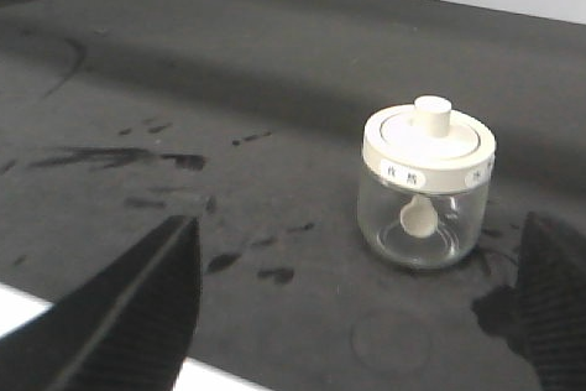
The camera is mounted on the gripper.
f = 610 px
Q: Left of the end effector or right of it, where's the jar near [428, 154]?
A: I'd say right.
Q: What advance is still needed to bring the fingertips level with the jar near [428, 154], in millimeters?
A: Roughly 219 millimeters ahead of the tips.
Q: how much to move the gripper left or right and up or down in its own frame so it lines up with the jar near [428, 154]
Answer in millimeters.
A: You'd move 41 millimeters right and 81 millimeters down.
